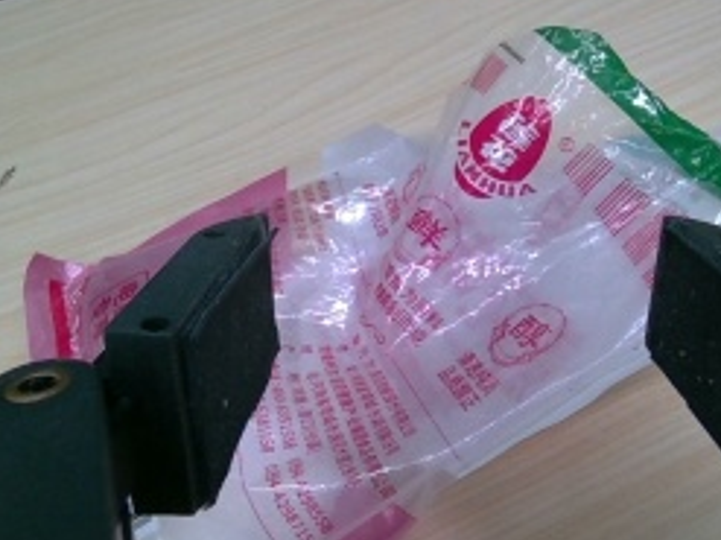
How far does the camera sit from the surface at (x=427, y=325)?

around 15.6 centimetres

From this vantage point, how far off is the surface at (x=497, y=153)?

around 15.8 centimetres

the depth at the surface at (x=208, y=538)?

around 14.3 centimetres

How far does the surface at (x=325, y=389) lie from the point of view of this shot?

around 15.8 centimetres

Taking 30 centimetres as the threshold, is the surface at (x=561, y=293) beyond it from the camera? Answer yes or no.

no

